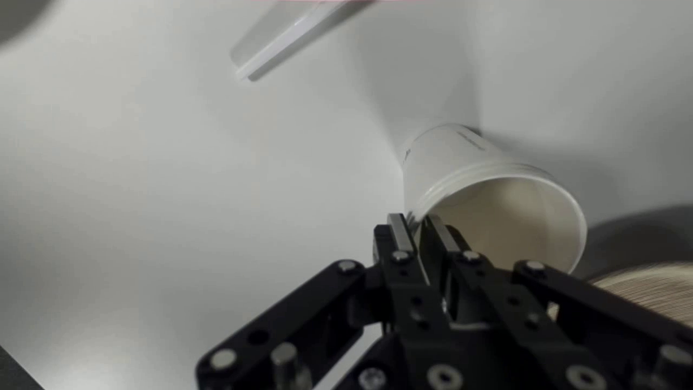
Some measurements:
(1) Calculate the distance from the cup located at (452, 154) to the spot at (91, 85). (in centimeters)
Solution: Around 22.0cm, point to point.
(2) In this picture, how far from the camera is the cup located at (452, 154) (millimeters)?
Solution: Around 188mm.
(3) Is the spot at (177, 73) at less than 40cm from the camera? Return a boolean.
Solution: true
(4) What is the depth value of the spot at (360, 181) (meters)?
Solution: About 0.258m from the camera.
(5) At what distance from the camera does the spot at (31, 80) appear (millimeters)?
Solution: I'd say 228mm.
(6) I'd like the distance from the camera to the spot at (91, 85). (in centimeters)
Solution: 22.9cm from the camera.
